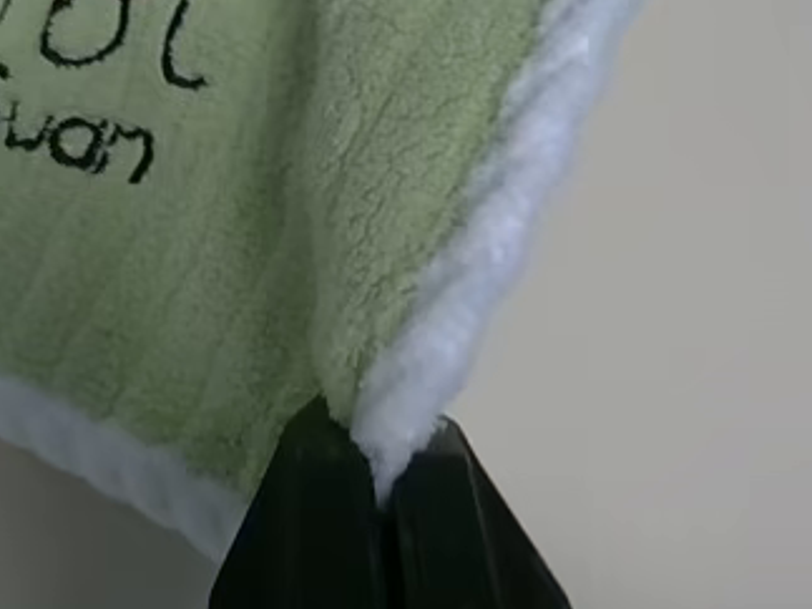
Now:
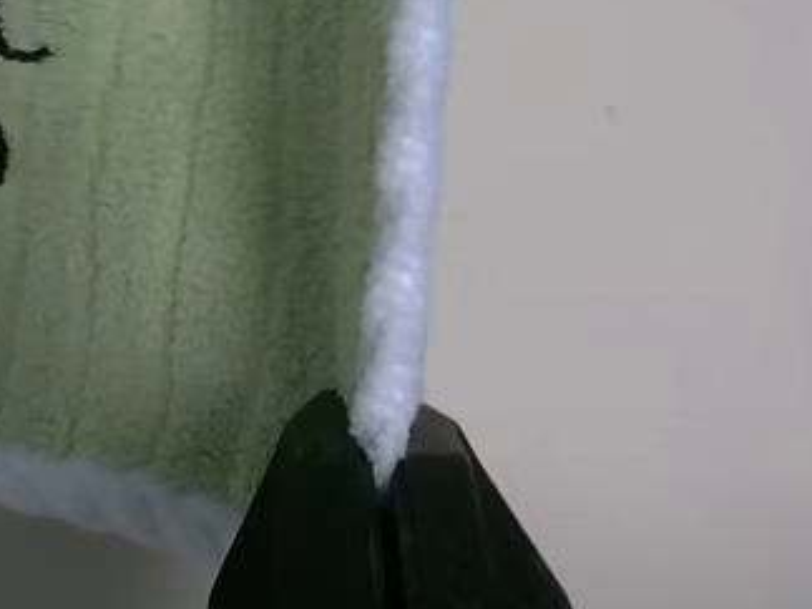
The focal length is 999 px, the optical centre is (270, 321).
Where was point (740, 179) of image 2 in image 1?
out of view
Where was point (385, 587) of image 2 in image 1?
on the gripper
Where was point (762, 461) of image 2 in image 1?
out of view
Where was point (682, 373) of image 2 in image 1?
out of view
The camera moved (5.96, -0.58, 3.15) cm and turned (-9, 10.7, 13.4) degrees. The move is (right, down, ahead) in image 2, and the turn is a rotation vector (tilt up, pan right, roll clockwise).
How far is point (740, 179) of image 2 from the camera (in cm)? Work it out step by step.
Same point in image 1: out of view, so can't triangulate
Estimated depth ≈ 18.9 cm
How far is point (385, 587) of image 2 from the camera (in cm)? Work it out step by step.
Same point in image 1: it moves with the camera, so can't triangulate
Estimated depth ≈ 8.6 cm
